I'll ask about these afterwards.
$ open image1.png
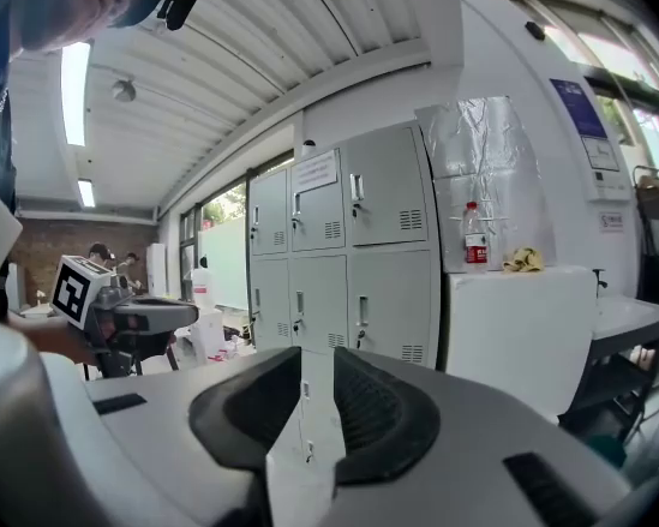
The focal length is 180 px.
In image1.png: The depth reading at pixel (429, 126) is fifty-eight centimetres.
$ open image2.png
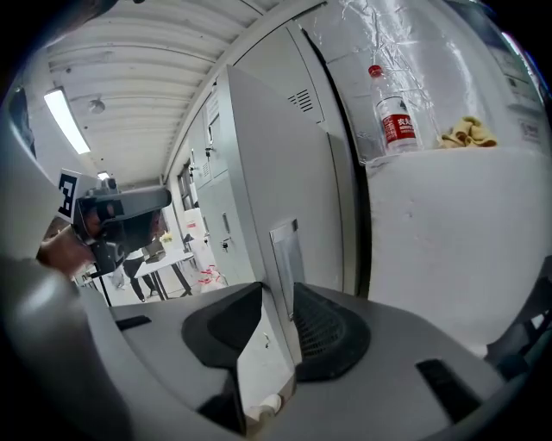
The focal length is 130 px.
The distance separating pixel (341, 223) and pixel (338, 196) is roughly six centimetres.
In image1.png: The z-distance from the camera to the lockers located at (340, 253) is seventy centimetres.
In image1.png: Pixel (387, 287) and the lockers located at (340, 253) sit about twenty-two centimetres from each other.
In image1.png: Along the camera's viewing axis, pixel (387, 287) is sixty-one centimetres out.
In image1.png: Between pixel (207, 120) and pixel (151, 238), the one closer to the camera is pixel (207, 120).
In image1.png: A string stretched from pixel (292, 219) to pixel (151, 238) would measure five hundred thirteen centimetres.
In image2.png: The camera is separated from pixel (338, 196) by twenty-eight centimetres.
